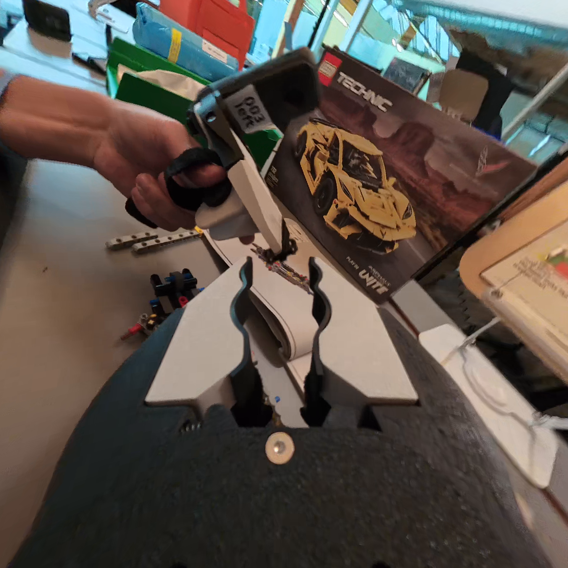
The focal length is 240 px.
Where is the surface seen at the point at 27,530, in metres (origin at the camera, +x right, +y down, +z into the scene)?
(-0.130, 0.125, 0.120)

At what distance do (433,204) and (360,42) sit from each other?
6.39 meters

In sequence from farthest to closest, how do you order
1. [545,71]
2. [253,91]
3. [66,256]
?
[545,71] > [66,256] > [253,91]

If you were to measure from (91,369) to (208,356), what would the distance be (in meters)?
0.16

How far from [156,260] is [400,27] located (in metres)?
6.57

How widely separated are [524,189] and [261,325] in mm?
1646

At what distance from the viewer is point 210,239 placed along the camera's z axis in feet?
1.07

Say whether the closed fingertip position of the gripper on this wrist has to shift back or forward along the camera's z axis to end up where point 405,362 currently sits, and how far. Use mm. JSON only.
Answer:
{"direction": "back", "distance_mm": 80}

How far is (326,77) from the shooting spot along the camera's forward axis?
0.42 m

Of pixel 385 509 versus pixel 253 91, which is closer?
pixel 385 509

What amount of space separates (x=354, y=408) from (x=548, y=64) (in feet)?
17.89

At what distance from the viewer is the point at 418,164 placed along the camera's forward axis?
347 mm

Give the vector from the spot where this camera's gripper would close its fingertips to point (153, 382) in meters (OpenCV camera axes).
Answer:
(-0.036, 0.043, -0.085)

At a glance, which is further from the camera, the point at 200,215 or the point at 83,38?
the point at 83,38

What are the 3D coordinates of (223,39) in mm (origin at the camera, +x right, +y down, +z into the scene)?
(-264, -1070, 1041)

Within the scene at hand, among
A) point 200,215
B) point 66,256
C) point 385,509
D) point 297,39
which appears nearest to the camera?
point 385,509

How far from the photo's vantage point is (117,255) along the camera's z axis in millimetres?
251

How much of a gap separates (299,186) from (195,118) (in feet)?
0.98

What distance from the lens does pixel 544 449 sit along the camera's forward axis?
0.35m

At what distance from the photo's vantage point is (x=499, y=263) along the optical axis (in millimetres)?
324

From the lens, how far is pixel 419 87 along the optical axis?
1671 mm

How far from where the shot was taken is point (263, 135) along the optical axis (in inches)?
18.98

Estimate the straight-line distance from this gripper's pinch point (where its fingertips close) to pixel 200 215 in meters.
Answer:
0.08

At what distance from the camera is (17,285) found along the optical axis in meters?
0.19

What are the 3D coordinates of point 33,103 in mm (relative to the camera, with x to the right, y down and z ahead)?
(-216, -156, 206)

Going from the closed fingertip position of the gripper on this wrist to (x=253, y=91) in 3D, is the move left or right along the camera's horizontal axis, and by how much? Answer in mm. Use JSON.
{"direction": "left", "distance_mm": 25}

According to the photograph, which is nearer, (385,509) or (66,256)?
(385,509)
